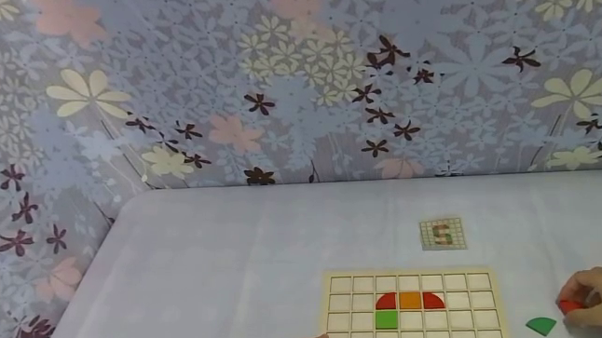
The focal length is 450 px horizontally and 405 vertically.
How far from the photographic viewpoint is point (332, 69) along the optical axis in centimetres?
57.6

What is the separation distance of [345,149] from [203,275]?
11.47 inches

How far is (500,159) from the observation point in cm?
67.6

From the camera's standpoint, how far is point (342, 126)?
65.2 centimetres

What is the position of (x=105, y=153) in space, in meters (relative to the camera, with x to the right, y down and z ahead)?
(-0.295, -0.022, 0.740)

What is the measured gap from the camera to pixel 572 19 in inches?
18.13

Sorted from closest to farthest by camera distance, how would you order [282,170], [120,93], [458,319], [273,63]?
[458,319], [273,63], [120,93], [282,170]

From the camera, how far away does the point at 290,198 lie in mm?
751

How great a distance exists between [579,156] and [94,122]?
2.332 feet

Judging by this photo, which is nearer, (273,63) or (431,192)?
(273,63)

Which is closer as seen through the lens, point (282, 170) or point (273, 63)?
point (273, 63)

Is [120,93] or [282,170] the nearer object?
[120,93]

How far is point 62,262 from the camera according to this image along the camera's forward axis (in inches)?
25.35

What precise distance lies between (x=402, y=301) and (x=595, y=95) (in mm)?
365

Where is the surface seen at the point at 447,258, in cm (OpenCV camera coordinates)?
(19.6, 13.1, 57.5)

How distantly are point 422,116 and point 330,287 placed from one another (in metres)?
0.284

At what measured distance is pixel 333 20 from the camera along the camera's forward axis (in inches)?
20.58

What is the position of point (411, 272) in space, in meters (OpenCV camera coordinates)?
(0.145, 0.149, 0.566)

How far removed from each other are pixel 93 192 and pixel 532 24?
64.0 cm

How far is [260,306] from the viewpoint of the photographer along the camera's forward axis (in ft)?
1.855

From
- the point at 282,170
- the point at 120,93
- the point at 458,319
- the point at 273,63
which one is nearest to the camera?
the point at 458,319

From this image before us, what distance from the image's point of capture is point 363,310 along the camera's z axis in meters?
0.532

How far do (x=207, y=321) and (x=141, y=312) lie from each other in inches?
3.80
